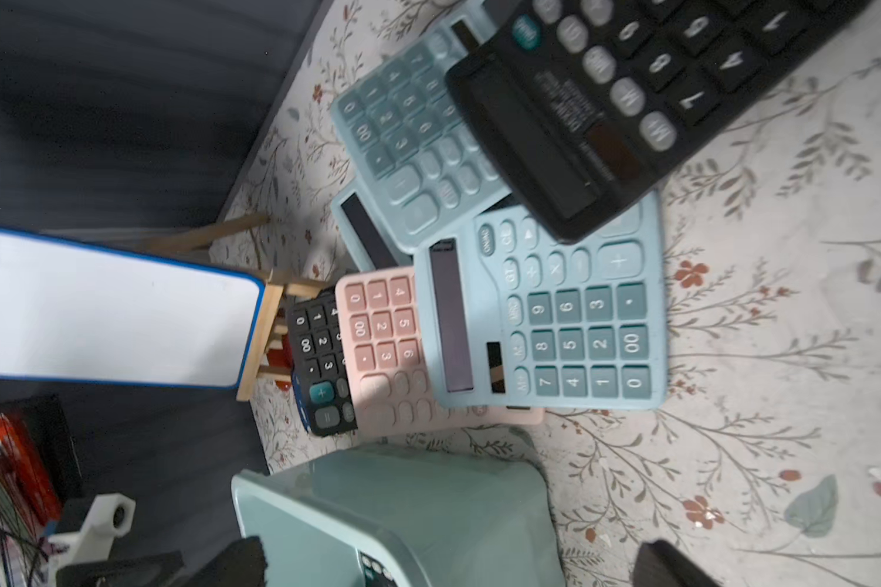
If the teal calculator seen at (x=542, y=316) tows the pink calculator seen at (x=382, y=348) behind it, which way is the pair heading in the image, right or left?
right
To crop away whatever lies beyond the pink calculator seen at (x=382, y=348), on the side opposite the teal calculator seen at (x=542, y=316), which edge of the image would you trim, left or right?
left
